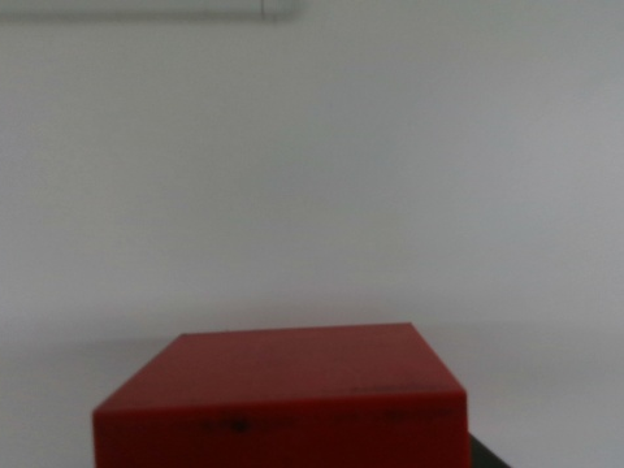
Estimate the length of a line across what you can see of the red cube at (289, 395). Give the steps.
Real size: about 6.5 cm
Edge pixels: (109, 395), (467, 395)
Apparent size = 467 - 109 = 358 px
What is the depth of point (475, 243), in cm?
15.2
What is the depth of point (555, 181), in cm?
15.1
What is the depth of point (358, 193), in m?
0.152
